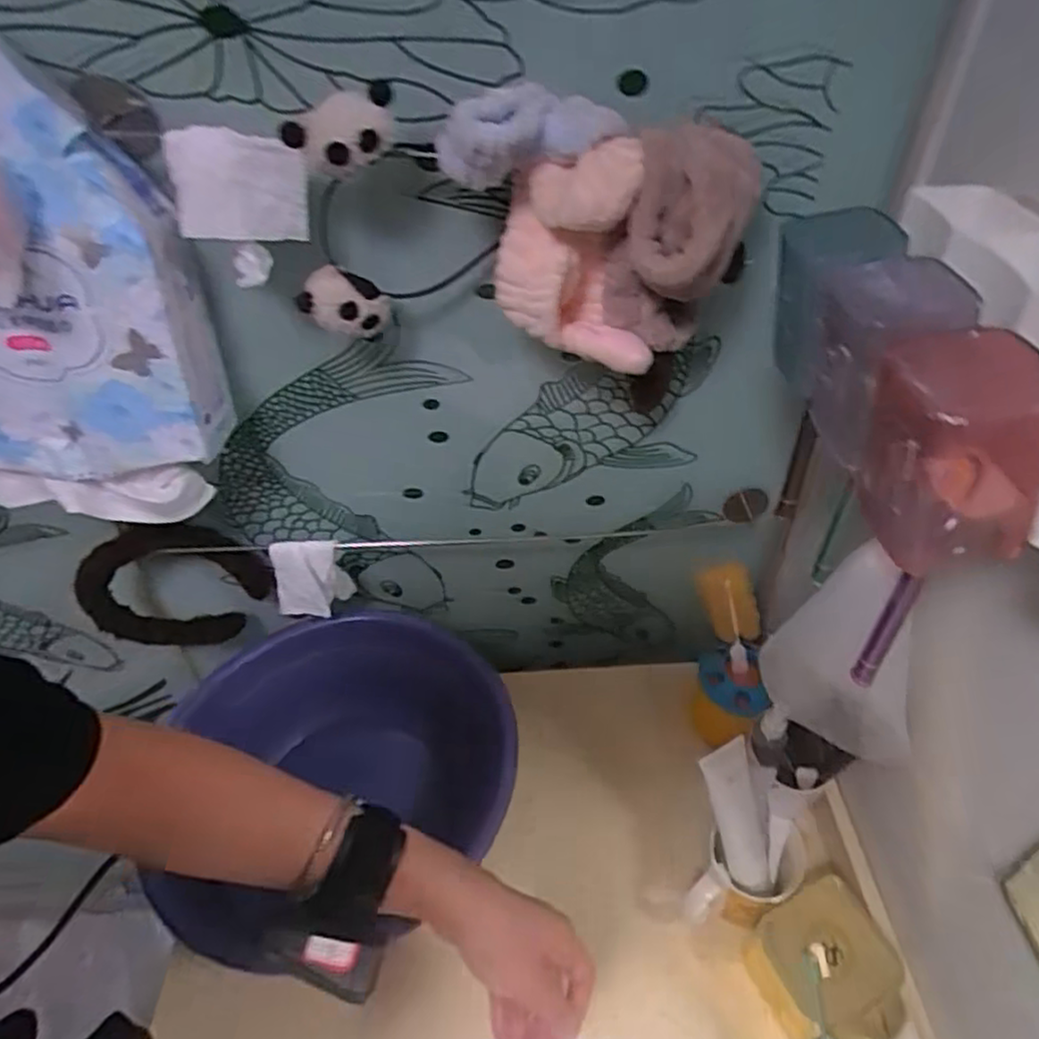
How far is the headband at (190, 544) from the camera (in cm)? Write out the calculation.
Edge pixels: (73, 586), (274, 586)
Real size ≈ 21.3 cm
Apparent size = 274 − 73 = 201 px
Focal length ≈ 700 px
Depth = focal length × real size / apparent size = 700 × 21.3 / 201 = 74.2 cm
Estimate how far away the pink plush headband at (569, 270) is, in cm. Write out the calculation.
Edge pixels: (616, 137), (628, 375)
Real size ≈ 17.2 cm
Apparent size = √((628 − 616)² + (375 − 137)²) = 238 px
Depth = focal length × real size / apparent size = 700 × 17.2 / 238 = 50.6 cm
